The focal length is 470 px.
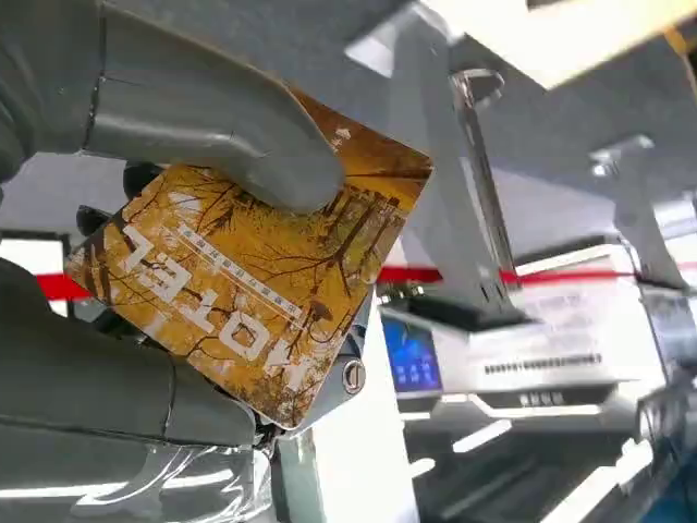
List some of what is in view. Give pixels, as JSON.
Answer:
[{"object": "golden-brown hotel card", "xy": [256, 288]}]

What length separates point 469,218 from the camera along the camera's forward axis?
1320 mm

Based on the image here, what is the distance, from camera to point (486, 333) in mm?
1183

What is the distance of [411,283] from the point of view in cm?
128.9

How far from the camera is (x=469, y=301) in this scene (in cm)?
127.0

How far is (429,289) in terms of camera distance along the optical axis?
133.8 cm
